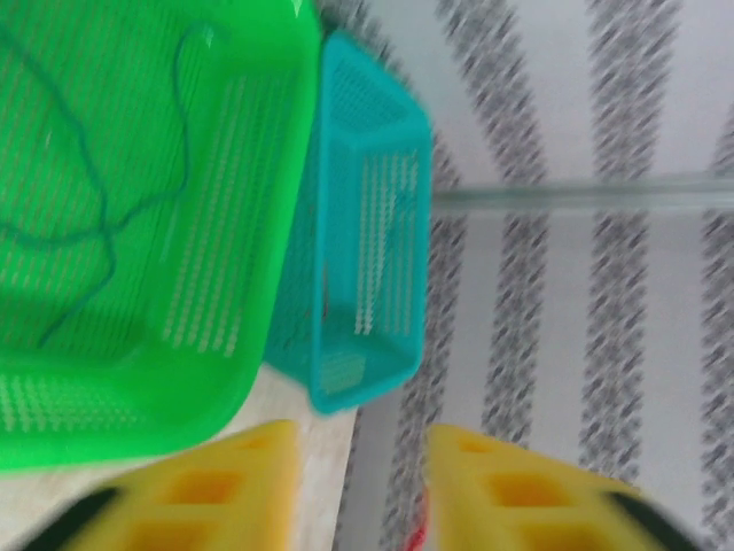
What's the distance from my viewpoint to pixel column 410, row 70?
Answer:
529 millimeters, roughly.
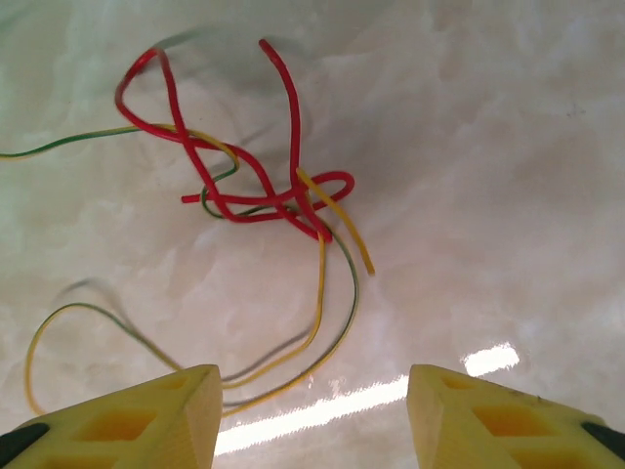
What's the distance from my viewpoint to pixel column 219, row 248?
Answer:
156 millimeters, roughly.
